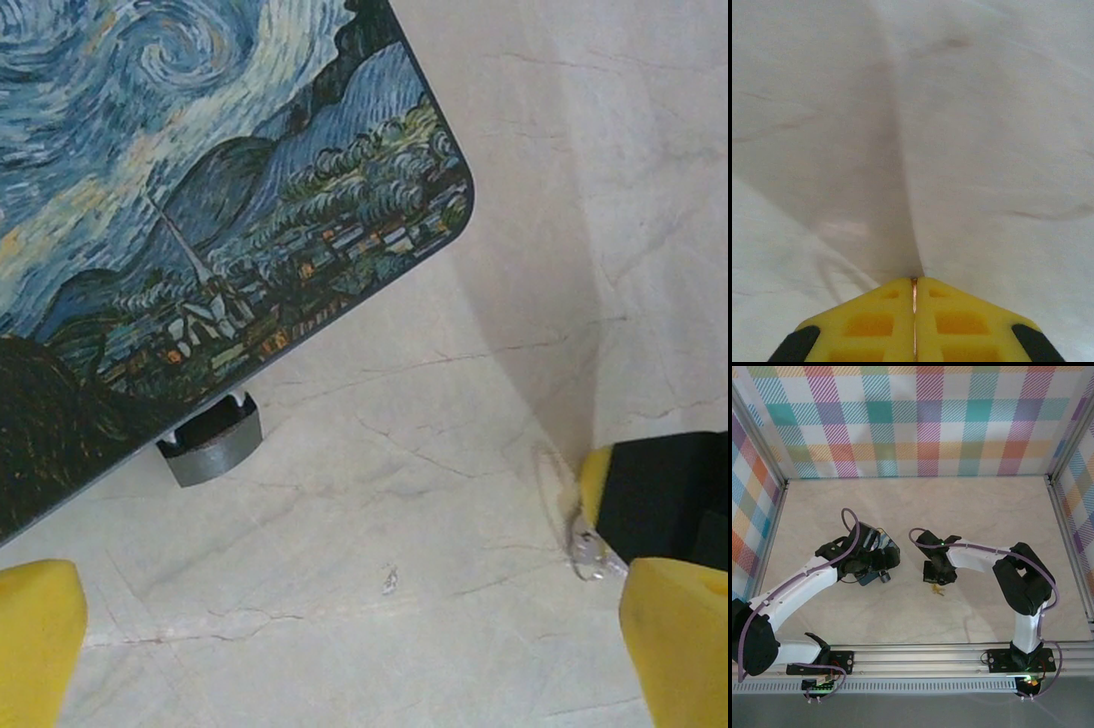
Operator: How far is the key at (587, 546) from where the picture was taken (mm)? Reply in plain English.
Robot: Roughly 278 millimetres.
Operator: How far is the padlock at (208, 443) from where the picture was taken (mm)? Reply in plain English.
Robot: Roughly 176 millimetres.
Operator: How far is the spot at (701, 351) from where the picture was taken (mm)? Reply in plain English.
Robot: Roughly 301 millimetres.
Operator: How far is the blue swirl-picture box at (99, 228) from where the picture was taken (mm)? Reply in plain English.
Robot: Roughly 119 millimetres.
